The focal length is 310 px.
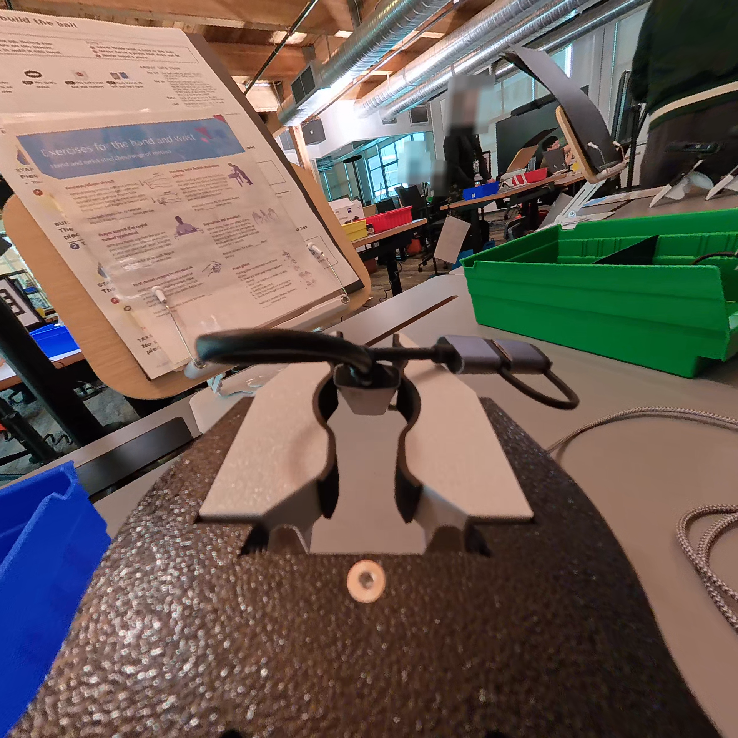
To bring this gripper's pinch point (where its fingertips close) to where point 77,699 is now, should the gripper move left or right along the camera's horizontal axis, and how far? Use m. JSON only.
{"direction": "left", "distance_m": 0.038}

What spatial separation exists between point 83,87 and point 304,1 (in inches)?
212.65

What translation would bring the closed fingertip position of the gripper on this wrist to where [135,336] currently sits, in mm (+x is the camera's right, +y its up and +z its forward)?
(-227, 17, 147)

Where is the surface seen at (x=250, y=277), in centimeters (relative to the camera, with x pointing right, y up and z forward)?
(-14.2, 10.9, 37.1)

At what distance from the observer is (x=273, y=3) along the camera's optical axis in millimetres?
3586

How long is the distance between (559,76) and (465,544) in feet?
4.588

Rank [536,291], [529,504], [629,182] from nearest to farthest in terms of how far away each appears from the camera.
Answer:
[529,504]
[536,291]
[629,182]

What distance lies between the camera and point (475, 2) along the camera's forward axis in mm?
4624

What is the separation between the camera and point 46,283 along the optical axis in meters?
0.281

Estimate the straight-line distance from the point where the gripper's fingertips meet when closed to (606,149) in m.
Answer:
1.257

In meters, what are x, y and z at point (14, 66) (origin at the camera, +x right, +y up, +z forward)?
(-0.365, 0.312, 0.319)

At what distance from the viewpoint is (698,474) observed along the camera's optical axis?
0.650ft

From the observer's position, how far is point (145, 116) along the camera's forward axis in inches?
14.27

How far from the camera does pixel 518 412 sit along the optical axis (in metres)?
0.292

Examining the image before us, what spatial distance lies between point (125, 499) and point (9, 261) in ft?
15.111

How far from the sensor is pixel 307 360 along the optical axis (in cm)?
7.8

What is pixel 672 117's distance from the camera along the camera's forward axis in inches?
39.22

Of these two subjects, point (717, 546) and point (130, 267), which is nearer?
point (717, 546)

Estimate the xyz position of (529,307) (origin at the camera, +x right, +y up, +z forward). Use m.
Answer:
(0.201, 0.077, 0.388)

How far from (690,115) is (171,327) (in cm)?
154.1

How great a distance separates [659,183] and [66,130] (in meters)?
1.689

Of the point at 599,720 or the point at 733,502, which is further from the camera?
the point at 733,502

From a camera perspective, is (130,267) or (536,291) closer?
(130,267)

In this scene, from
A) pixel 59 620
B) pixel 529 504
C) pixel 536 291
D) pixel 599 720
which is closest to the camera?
pixel 599 720

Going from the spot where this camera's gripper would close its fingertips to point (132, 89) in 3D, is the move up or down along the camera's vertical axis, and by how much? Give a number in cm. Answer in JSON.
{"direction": "up", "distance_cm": 31.9}

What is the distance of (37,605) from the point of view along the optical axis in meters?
0.139

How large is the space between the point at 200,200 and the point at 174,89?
0.549 feet
